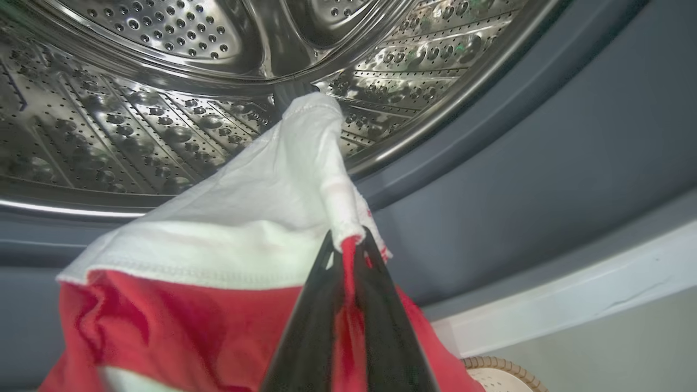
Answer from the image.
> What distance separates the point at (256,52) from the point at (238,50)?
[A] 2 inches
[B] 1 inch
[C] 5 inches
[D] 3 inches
B
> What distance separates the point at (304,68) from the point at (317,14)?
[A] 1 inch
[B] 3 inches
B
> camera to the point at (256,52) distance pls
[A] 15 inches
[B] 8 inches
A
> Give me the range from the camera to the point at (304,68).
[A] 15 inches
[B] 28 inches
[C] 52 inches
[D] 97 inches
A
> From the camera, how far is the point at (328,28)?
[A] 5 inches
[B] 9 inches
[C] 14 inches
C
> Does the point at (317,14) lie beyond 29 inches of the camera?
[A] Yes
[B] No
B
